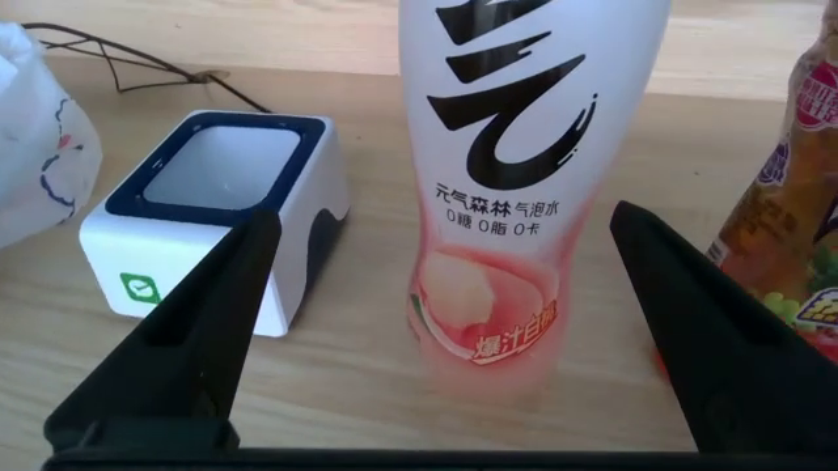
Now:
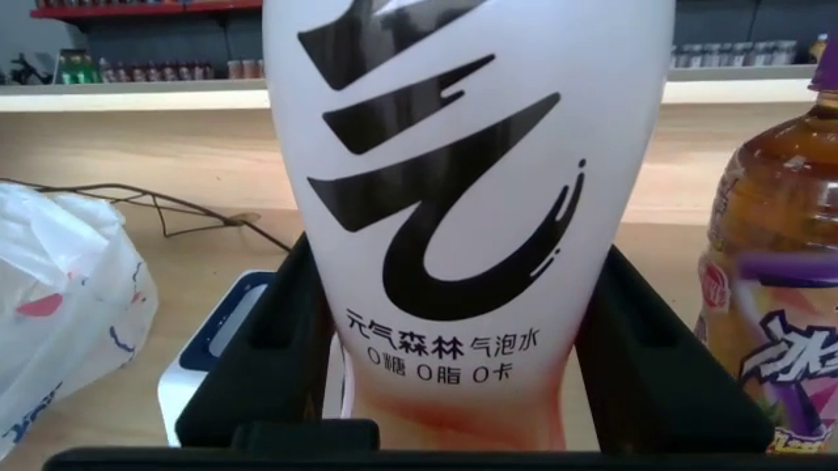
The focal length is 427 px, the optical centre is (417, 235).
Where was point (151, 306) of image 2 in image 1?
[93, 159]
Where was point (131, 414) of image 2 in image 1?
[70, 270]
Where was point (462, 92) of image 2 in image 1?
moved
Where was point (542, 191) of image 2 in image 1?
moved
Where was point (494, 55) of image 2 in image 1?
moved
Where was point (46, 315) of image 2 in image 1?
out of view
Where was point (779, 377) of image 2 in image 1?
out of view
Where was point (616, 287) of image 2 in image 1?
on the gripper
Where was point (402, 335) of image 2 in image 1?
moved
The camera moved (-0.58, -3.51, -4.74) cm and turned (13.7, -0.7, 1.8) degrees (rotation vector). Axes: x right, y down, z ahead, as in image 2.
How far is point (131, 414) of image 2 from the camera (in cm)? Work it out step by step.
Same point in image 1: (70, 270)
Lens distortion: small
Without the rotation = (70, 270) rotated by (-13.7, 0.7, -1.8) degrees = (63, 388)
Disparity in x = 63 - 131 = -68 px
Pixels from centre = 63 - 417 = -354 px
Depth = (focal length * move right - pixels from centre * move ahead) / disparity = (427 * (-0.58) - (-354) * (-4.74)) / (-68) = (-247.66 - 1677.96) / (-68) = -1925.62 / (-68) = 28.3 cm
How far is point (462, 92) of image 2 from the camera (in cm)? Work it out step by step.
Same point in image 1: it moved, so can't triangulate
Depth: about 5.7 cm
